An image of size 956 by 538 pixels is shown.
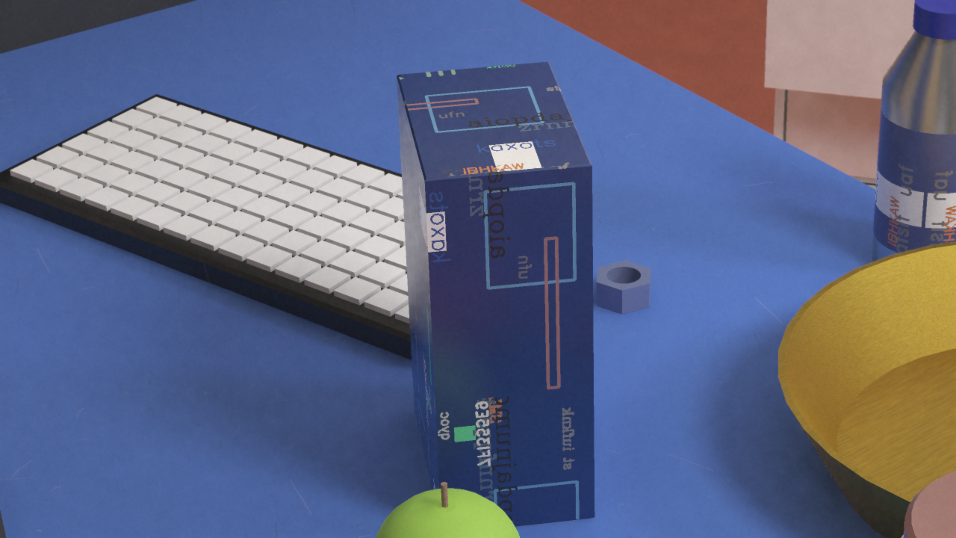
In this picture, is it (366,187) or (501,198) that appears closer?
(501,198)

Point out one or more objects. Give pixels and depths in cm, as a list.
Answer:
- keyboard [234,212]: 116.7 cm

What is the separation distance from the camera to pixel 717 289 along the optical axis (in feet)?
3.664

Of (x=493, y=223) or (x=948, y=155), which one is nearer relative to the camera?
(x=493, y=223)

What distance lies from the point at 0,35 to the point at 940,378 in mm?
646

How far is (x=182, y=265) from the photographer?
1143 millimetres

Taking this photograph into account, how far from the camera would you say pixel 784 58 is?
2384mm

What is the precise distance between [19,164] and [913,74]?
0.481 metres

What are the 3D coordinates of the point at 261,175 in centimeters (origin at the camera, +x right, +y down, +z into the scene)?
(-11.4, -5.0, 120.3)

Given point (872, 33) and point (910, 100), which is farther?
point (872, 33)

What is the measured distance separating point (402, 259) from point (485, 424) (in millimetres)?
211

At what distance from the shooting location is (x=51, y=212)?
1.193m

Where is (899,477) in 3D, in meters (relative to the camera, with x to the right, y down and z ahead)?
(0.179, 0.089, 0.965)

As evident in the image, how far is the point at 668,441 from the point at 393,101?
15.08 inches

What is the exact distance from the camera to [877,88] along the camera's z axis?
236.9cm

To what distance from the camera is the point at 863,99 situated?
2.540 m

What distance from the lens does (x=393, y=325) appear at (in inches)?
42.09

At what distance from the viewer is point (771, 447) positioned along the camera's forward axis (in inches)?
39.17
